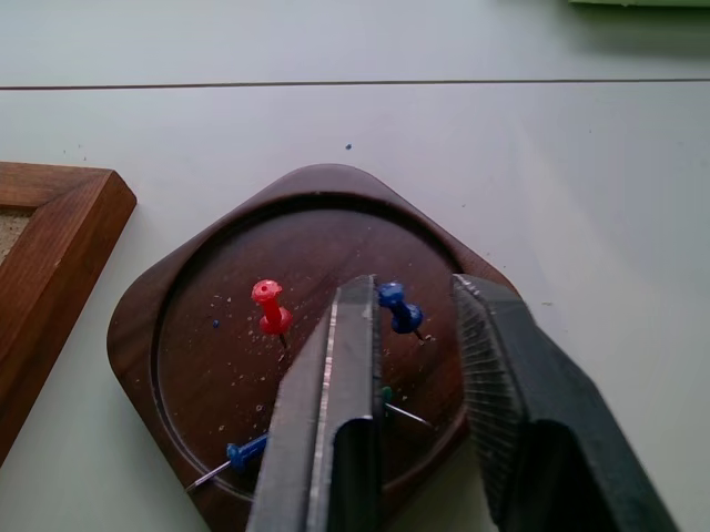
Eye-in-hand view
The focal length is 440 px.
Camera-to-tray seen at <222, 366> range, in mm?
117
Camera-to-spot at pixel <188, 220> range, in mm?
156
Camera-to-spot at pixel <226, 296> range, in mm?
128
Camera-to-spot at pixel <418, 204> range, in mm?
153
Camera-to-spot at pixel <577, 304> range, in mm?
131
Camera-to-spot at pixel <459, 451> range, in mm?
104
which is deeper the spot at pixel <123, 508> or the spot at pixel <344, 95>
spot at pixel <344, 95>
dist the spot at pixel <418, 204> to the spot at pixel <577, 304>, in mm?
60
